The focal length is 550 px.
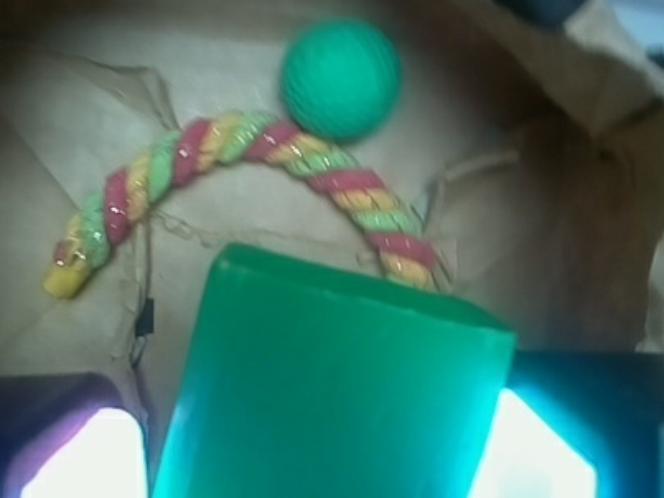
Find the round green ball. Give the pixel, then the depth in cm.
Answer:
(341, 78), 17.4 cm

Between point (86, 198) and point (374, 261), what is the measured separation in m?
0.110

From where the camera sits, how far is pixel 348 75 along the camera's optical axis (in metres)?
0.173

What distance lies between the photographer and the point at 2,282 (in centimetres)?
19.0

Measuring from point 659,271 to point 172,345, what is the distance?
15.9 centimetres

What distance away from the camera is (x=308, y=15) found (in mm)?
191

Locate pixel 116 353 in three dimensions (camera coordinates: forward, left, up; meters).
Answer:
(0.198, 0.080, -0.039)

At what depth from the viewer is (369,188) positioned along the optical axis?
0.645 ft

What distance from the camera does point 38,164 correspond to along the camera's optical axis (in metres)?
0.188

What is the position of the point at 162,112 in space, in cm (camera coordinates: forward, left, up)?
(19.1, 6.1, 4.9)

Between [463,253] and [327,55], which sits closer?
[327,55]

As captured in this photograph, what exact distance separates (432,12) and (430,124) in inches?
1.60

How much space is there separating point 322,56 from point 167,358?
0.403ft

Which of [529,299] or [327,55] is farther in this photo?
[529,299]

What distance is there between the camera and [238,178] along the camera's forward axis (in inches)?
7.87

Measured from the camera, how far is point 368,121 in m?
0.181

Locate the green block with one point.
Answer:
(325,431)

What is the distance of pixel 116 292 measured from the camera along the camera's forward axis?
7.72 inches
